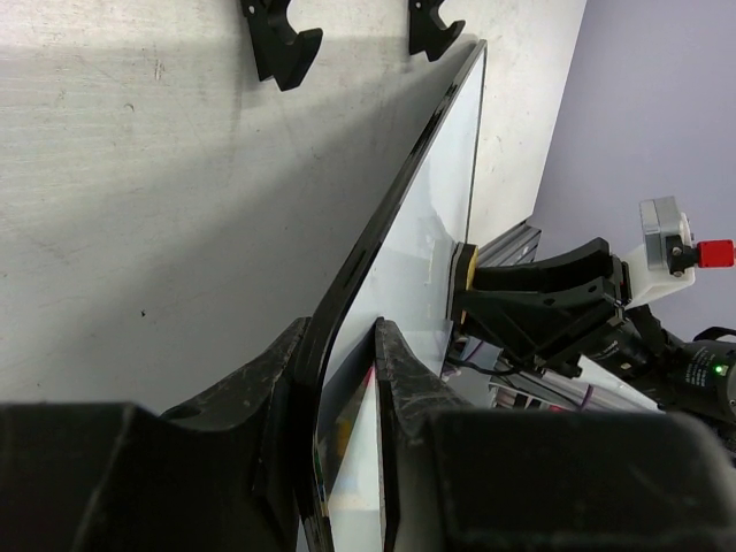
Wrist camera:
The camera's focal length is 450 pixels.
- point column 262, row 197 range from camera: 25 cm
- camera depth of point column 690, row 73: 61 cm
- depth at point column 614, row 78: 66 cm
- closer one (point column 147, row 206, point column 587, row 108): point column 147, row 206
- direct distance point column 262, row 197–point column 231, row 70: 7 cm
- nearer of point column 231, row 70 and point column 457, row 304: point column 231, row 70
